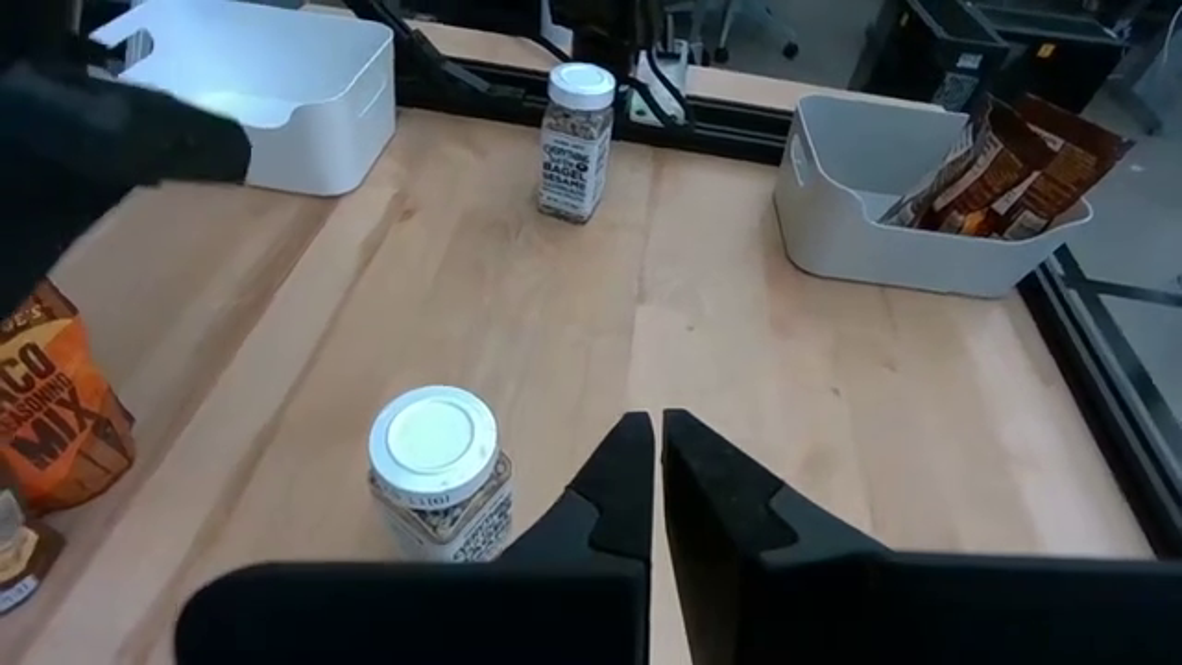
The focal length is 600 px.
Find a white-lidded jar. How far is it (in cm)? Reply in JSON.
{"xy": [440, 470], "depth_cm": 20.2}
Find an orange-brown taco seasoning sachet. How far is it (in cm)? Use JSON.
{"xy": [67, 449], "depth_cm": 26.5}
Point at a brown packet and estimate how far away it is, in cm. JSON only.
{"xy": [1090, 148], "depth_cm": 39.6}
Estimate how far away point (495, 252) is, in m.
0.44
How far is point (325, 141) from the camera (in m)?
0.42
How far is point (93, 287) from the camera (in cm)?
37.4
